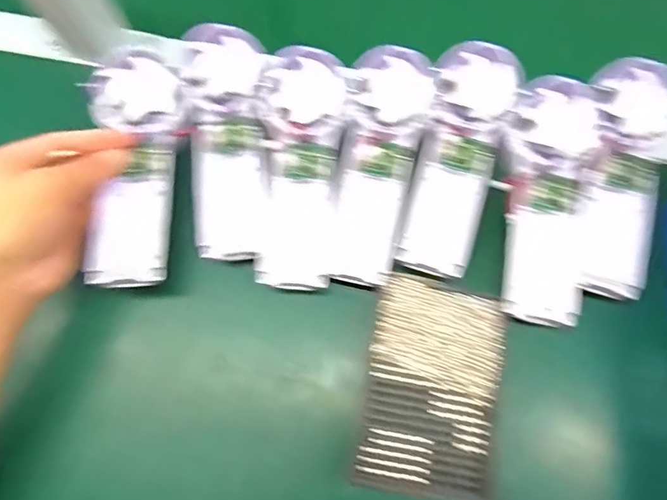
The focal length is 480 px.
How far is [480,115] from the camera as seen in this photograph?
356mm

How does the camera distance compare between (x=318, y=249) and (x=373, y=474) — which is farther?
(x=318, y=249)

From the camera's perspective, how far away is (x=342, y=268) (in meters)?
0.331

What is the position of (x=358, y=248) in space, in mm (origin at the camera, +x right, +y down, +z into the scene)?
(17, -1, 334)

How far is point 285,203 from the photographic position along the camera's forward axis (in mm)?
349

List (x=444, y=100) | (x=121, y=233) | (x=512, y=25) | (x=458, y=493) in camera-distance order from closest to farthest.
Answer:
(x=458, y=493) < (x=121, y=233) < (x=444, y=100) < (x=512, y=25)

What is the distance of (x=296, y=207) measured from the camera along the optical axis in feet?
1.142

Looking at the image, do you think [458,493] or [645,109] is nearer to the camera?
[458,493]

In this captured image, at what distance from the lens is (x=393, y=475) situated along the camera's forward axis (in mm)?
303

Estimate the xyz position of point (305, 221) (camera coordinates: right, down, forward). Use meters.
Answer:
(-0.020, -0.021, 0.344)

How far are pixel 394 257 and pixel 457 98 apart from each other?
0.437 ft

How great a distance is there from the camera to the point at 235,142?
360 millimetres

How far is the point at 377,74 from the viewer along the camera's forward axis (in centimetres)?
35.9

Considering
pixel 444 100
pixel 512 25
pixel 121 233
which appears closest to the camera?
pixel 121 233

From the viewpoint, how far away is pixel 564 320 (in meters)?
0.317

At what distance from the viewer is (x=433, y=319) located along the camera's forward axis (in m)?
0.325

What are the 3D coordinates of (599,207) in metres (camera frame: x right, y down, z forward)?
(0.193, -0.031, 0.342)

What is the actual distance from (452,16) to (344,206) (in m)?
0.900

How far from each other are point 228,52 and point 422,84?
15.1 cm

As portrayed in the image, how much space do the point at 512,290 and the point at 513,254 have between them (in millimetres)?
27

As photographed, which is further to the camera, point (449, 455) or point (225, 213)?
point (225, 213)

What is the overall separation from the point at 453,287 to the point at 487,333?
4.2 cm
